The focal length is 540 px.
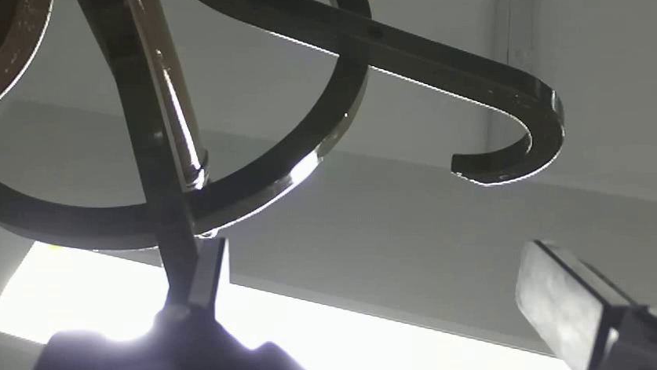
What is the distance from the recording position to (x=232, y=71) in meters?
2.009

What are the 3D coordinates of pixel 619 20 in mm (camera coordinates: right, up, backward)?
(1155, 662, -2319)

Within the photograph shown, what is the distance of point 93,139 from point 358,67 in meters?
1.209

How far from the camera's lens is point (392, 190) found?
123.4cm

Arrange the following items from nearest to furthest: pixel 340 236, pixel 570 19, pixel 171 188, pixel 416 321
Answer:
pixel 171 188 → pixel 416 321 → pixel 340 236 → pixel 570 19

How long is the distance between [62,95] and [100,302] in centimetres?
132.5

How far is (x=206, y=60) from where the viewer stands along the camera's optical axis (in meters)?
2.056

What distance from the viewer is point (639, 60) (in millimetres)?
2170

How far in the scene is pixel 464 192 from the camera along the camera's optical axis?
4.030 ft

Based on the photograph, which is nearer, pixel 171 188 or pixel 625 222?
pixel 171 188

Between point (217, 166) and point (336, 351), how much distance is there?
52.4 centimetres

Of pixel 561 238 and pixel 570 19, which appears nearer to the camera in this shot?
pixel 561 238

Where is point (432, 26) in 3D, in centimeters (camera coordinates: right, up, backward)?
(43.2, 67.0, -234.6)

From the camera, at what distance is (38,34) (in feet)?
0.857

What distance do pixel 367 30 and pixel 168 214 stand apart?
14.4 cm

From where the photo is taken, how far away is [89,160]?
1.287m

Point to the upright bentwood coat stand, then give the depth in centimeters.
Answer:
[140, 108], 23.9 centimeters

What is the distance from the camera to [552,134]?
325 millimetres
